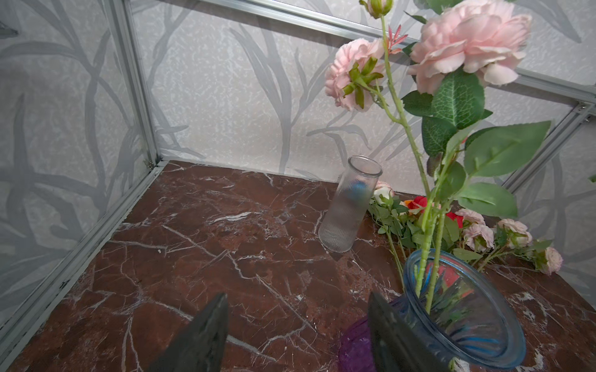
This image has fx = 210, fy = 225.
With the gripper at the image centre, which of its sides is more likely to bump the pink bloom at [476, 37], right or left?
A) left
B) right
B
To tow the pink bloom toward the nearer side edge of the picture, do you pull it left?
A) yes
B) no
B
